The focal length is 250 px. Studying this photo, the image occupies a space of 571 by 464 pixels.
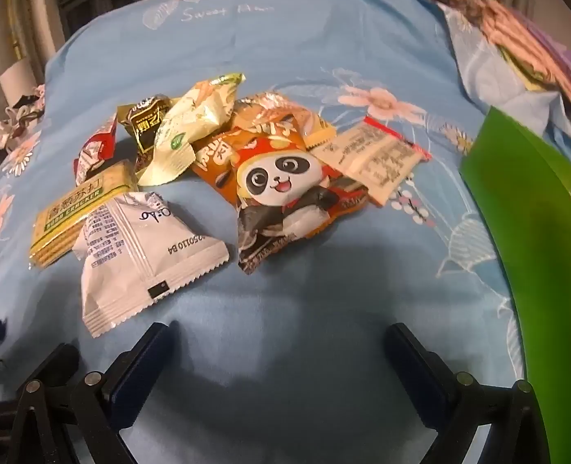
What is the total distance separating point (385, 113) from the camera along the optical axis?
238mm

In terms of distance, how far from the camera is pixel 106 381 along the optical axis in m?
0.056

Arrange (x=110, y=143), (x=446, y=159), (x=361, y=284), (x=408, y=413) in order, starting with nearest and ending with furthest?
1. (x=408, y=413)
2. (x=361, y=284)
3. (x=110, y=143)
4. (x=446, y=159)

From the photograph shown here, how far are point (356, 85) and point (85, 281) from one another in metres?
0.349

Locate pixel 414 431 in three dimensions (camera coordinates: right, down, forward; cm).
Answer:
(5.8, 8.5, 7.3)

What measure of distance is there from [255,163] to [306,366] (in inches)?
3.71

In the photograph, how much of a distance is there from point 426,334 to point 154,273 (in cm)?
13.1

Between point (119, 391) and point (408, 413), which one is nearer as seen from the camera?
point (119, 391)

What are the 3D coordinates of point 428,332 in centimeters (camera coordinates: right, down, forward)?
(7.1, 4.8, 10.2)

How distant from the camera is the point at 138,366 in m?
0.070

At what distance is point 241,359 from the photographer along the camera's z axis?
0.321 ft

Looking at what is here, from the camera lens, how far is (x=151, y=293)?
97 millimetres

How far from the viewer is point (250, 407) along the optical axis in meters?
0.084

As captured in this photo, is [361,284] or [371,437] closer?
[371,437]

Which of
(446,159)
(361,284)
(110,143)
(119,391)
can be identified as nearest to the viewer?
(119,391)

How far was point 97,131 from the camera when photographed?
0.538 ft

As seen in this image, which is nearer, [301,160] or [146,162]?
[301,160]

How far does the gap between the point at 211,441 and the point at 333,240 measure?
0.117m

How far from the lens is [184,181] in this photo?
171 mm

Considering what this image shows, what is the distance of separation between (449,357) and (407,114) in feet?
0.828

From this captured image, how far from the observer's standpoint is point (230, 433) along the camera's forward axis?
0.251 ft

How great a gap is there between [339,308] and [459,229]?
0.107 m

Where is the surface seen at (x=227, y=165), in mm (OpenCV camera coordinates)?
(-30, -35, 125)
